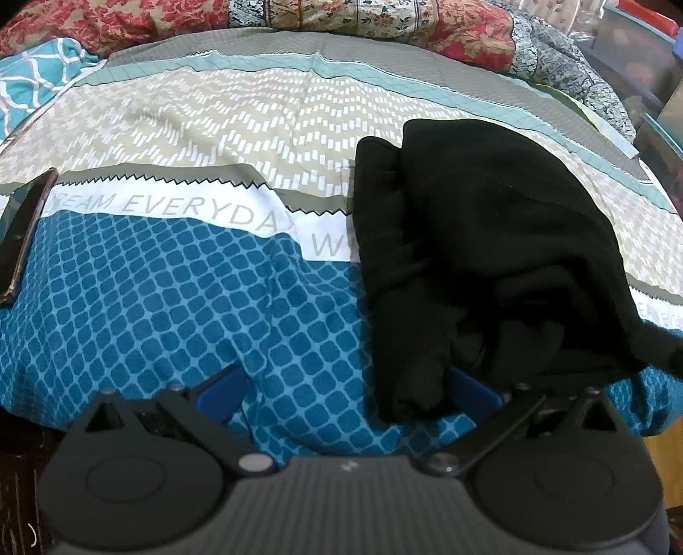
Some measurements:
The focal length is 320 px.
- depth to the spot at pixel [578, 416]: 6.5 cm
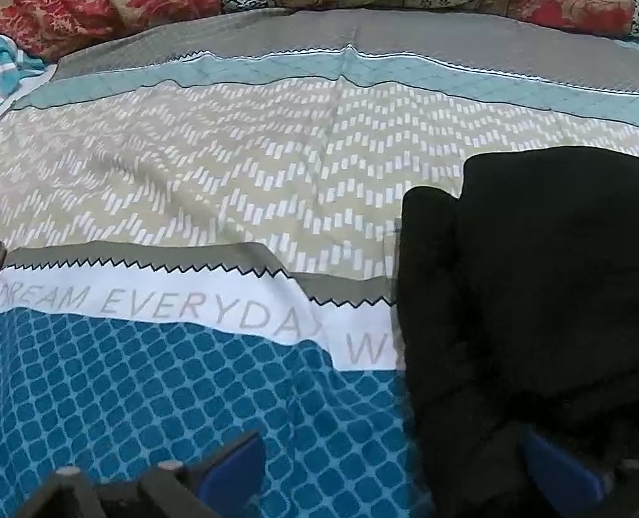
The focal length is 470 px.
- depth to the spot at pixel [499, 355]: 15.2 cm
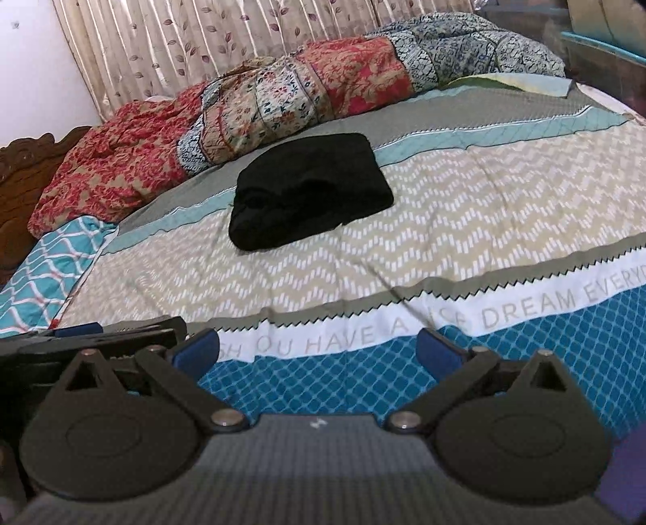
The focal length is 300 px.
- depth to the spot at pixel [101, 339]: 12.2 cm
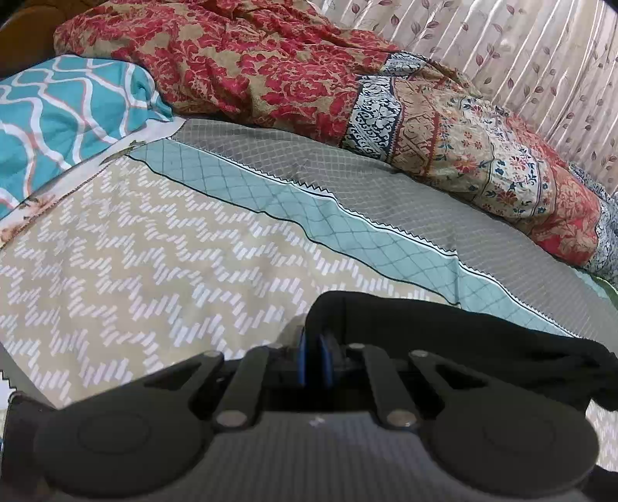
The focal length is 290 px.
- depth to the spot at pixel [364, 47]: 57.6 cm
